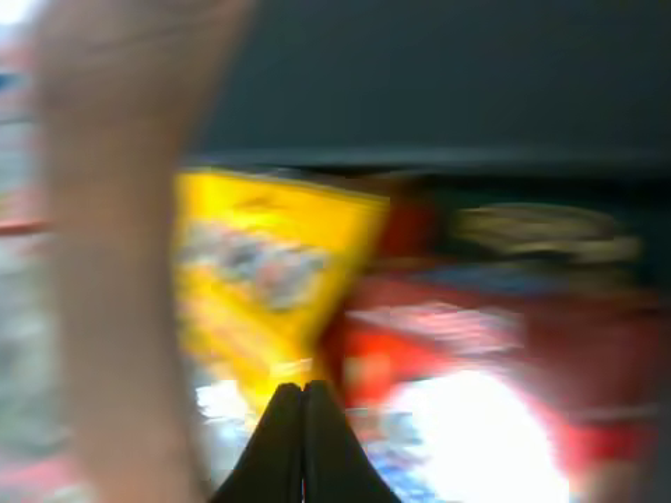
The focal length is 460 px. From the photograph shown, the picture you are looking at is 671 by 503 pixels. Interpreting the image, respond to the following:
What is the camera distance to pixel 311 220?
0.16m

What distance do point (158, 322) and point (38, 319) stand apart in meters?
0.77

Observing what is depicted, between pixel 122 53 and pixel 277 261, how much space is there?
0.40 m

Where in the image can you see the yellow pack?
(259, 273)

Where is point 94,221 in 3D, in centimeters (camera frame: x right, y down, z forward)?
(-31.3, -3.9, 56.3)

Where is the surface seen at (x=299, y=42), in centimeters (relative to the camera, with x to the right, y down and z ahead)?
(-1.6, -9.0, 19.3)

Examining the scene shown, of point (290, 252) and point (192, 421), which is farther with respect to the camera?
point (192, 421)

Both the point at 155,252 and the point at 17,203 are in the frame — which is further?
the point at 17,203

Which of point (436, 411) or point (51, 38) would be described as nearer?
point (436, 411)

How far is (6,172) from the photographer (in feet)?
3.05

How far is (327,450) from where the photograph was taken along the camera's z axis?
67 mm

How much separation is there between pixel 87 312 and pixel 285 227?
23.19 inches

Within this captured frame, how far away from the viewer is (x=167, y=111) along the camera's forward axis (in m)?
0.39

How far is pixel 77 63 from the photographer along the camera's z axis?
0.55 m

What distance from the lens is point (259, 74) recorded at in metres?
0.20

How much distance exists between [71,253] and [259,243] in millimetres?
606

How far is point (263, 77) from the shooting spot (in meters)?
0.20

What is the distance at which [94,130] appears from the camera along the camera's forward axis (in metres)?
0.53
